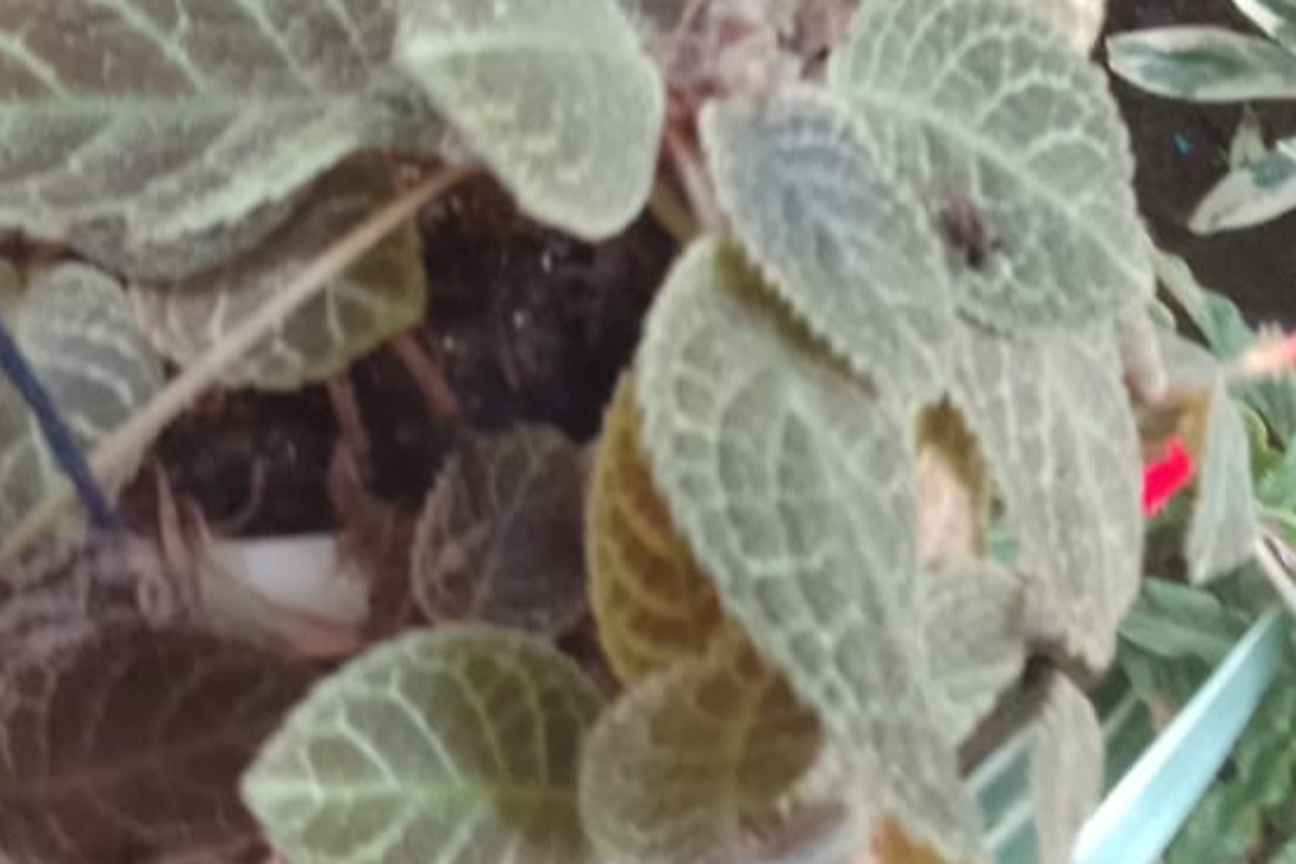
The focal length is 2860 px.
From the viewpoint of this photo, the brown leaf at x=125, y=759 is 34.6 cm away.
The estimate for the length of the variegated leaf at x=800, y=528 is 7.1 cm.
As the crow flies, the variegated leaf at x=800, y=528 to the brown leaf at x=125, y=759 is 8.9 cm.
